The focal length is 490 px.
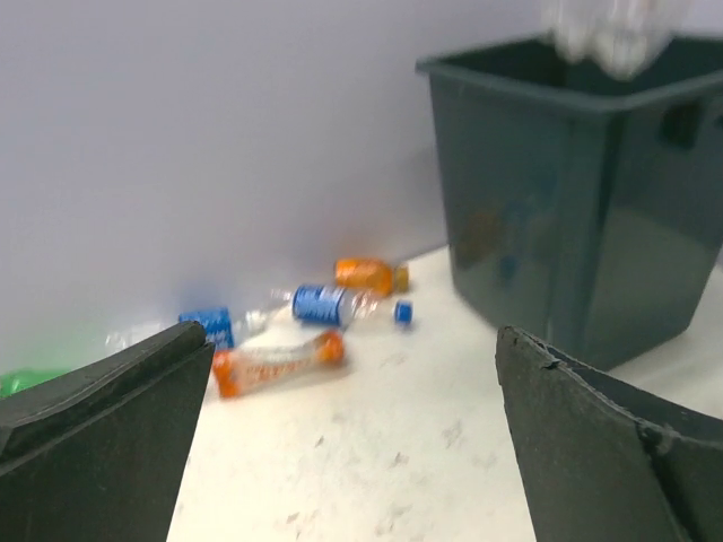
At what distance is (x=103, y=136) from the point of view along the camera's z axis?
0.58m

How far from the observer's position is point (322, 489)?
0.51 meters

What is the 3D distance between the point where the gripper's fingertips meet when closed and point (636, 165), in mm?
372

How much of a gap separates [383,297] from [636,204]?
1.188 feet

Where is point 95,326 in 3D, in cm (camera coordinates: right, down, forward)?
(-36.7, 7.7, 67.3)

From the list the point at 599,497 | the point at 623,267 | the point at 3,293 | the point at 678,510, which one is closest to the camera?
the point at 678,510

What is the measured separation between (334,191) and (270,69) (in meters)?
0.19

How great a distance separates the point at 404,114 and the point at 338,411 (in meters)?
0.44

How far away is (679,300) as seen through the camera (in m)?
0.57

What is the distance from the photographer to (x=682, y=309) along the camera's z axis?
0.59 m

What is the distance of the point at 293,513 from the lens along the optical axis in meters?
0.49

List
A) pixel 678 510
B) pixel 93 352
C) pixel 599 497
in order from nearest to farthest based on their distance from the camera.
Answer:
pixel 678 510, pixel 599 497, pixel 93 352

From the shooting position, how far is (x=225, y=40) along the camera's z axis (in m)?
0.58

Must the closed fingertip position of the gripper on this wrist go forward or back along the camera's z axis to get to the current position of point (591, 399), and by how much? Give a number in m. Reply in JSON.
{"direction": "back", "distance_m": 0.063}

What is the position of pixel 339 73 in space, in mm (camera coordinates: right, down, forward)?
(-29, -265, 661)

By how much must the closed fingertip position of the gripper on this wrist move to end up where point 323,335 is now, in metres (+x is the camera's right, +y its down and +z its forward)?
(-0.047, 0.069, 0.512)

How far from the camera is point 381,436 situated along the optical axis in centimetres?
55.6

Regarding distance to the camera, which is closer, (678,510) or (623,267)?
(678,510)

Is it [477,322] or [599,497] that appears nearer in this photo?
[599,497]

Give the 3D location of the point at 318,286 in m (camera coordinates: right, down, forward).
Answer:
(-0.065, 0.023, 0.732)

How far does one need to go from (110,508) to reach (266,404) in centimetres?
54.5

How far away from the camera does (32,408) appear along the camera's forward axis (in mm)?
81

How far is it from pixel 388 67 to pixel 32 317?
583 mm

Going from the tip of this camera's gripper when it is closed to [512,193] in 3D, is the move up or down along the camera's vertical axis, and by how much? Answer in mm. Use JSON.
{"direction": "up", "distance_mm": 101}

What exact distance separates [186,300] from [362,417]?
31.5cm

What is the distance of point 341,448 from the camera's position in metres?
0.55

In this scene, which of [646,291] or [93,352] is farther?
[93,352]
